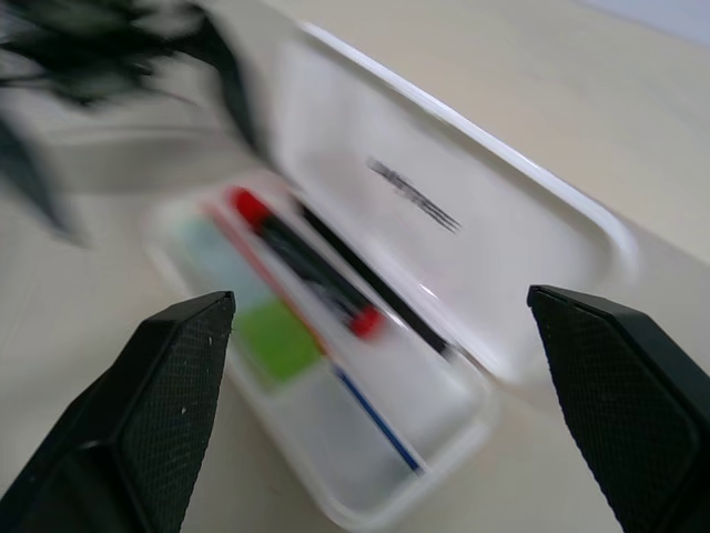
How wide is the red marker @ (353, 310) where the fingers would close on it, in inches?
The red marker @ (353, 310): about 0.6 in.
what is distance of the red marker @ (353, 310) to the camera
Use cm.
Depth: 22.6 cm.
